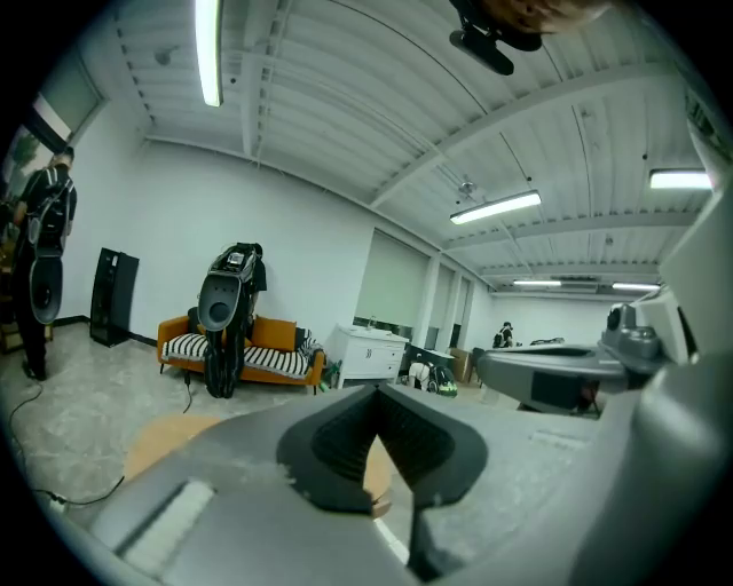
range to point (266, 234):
75.4 inches.
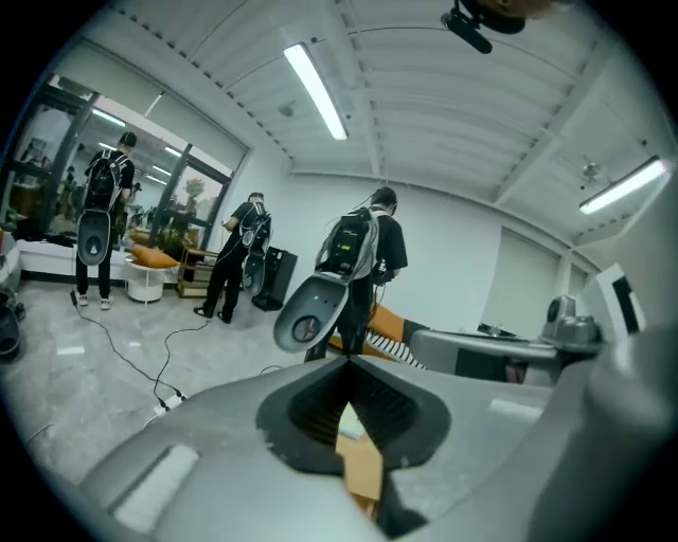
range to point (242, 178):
84.3 inches.
